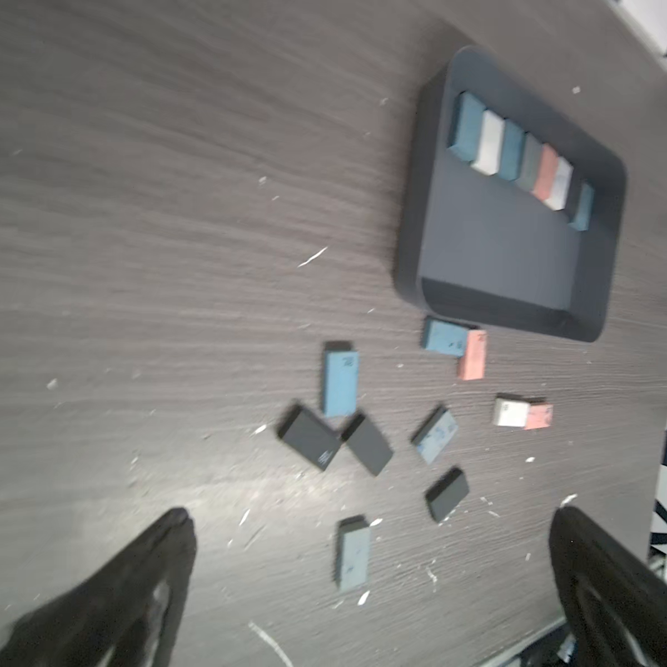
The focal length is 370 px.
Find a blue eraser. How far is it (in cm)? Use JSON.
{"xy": [342, 362], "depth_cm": 27.5}
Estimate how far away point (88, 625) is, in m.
0.06
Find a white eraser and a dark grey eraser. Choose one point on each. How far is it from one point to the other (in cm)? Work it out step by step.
White eraser: pixel (487, 163), depth ≈ 33.1 cm
Dark grey eraser: pixel (450, 489), depth ≈ 34.9 cm
Difference in the image plane ≈ 28.1 cm
Depth difference = 34.9 − 33.1 = 1.8 cm
Total distance = √(difference in the image plane² + depth difference²) = √(28.1² + 1.8²) = 28.2 cm
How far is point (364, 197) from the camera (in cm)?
28.3
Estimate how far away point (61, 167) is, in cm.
18.7
